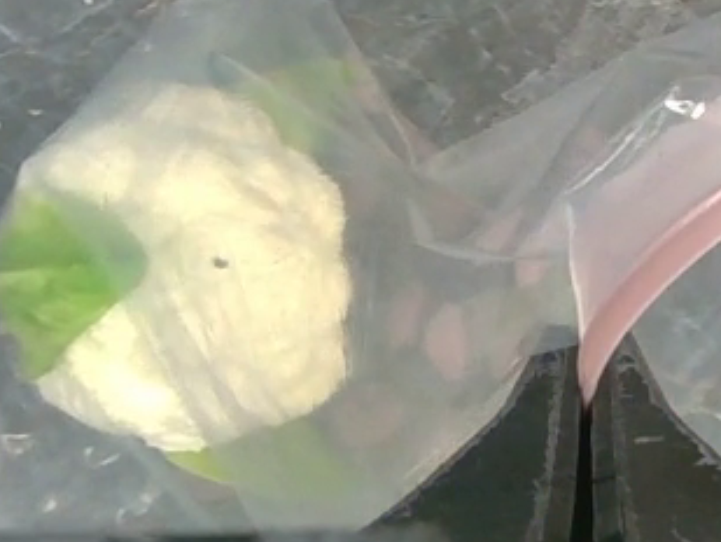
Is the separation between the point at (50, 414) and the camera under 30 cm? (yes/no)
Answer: No.
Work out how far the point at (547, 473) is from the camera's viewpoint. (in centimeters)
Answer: 9.1 cm.
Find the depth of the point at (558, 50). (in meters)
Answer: 0.418 m.
